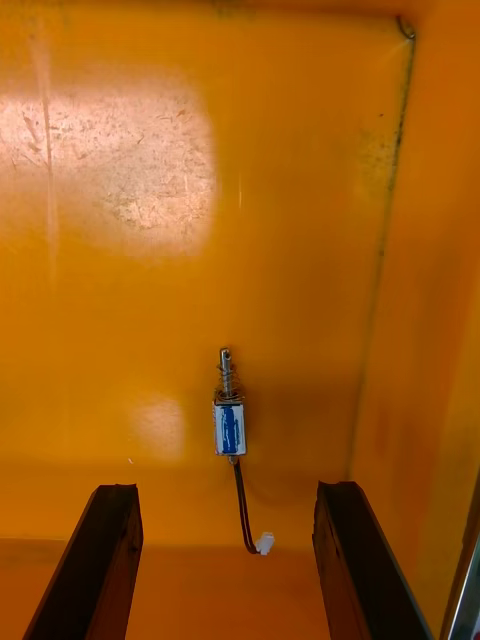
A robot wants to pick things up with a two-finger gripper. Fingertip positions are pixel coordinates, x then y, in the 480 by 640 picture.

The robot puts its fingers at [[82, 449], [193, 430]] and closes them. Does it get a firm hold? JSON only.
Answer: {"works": false, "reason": "misses"}

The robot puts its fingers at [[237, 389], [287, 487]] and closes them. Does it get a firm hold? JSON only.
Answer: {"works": false, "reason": "finger_hits_object"}

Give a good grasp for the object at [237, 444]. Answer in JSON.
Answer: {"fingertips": [[190, 396], [266, 394]]}

